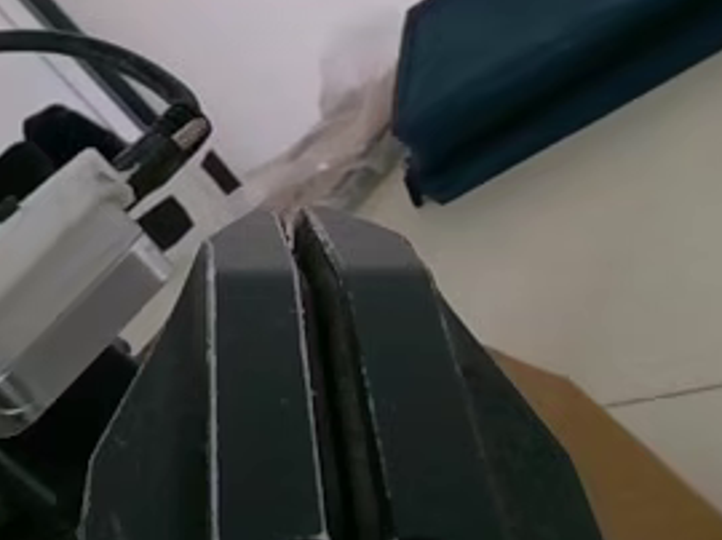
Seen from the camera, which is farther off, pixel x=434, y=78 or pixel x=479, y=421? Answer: pixel x=434, y=78
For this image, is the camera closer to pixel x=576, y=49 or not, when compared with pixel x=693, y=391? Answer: no
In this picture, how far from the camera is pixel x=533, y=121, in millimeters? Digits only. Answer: 587
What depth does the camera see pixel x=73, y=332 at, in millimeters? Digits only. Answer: 195
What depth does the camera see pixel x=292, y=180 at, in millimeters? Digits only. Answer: 773
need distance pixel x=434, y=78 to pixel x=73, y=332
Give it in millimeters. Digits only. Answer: 454
